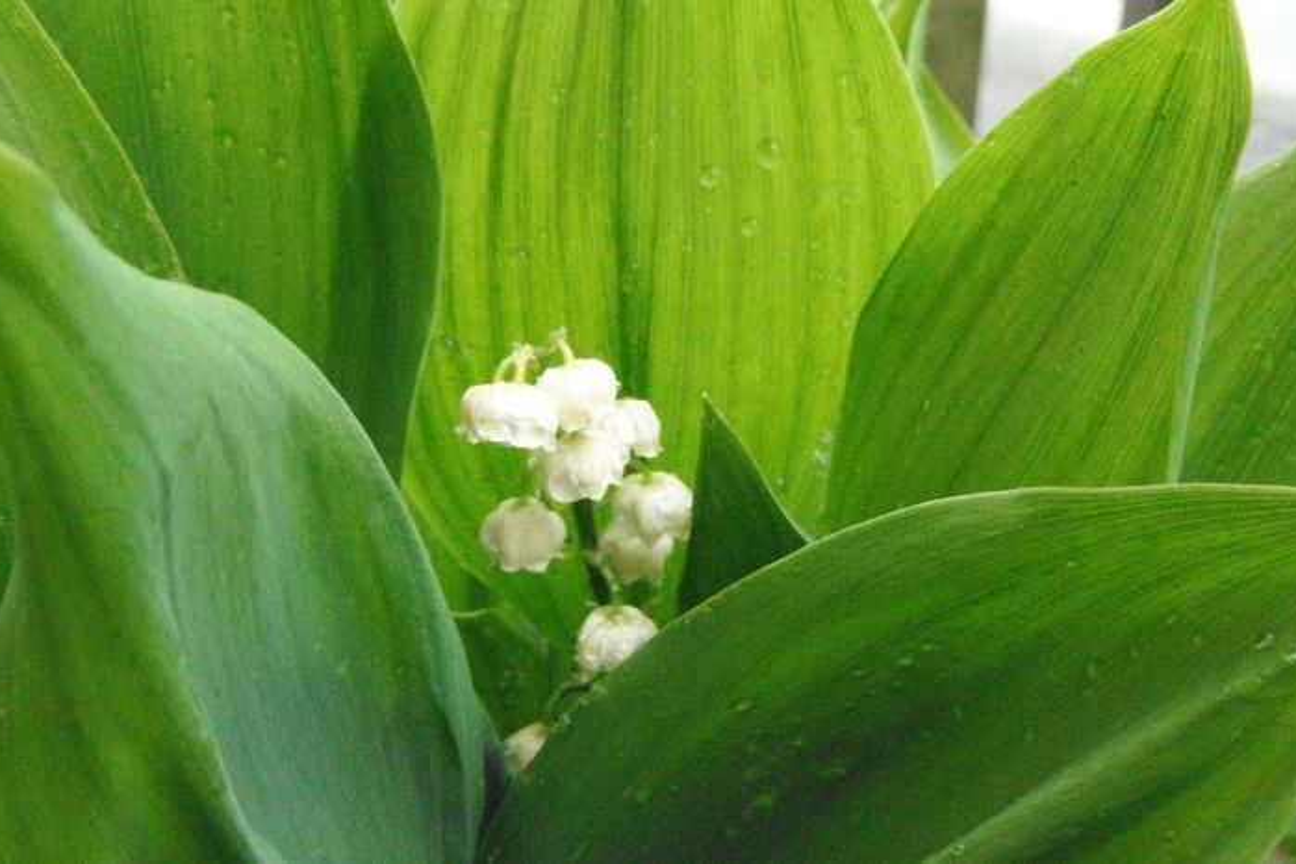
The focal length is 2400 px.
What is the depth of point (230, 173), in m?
0.193
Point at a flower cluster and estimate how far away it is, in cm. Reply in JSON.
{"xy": [575, 462], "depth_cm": 18.9}
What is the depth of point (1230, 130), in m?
0.185
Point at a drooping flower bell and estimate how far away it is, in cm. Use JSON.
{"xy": [510, 408], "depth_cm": 18.7}
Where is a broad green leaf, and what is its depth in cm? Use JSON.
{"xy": [731, 516], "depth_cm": 19.1}
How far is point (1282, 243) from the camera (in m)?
0.215
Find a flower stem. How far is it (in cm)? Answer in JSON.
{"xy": [592, 551], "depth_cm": 20.1}
